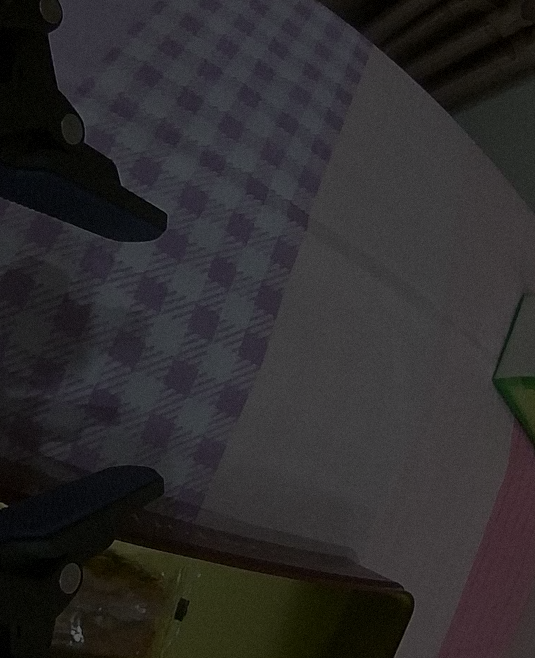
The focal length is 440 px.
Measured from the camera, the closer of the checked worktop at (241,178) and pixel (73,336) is pixel (73,336).
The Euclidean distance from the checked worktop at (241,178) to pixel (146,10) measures 12.1 cm.
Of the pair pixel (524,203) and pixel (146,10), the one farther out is pixel (524,203).
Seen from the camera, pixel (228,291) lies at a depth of 20.4 cm.
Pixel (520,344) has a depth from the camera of 31.0 cm.
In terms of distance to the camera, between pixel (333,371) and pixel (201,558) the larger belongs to pixel (333,371).
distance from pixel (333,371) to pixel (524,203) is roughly 29.8 cm
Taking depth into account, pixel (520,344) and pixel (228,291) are 24.6 cm apart.
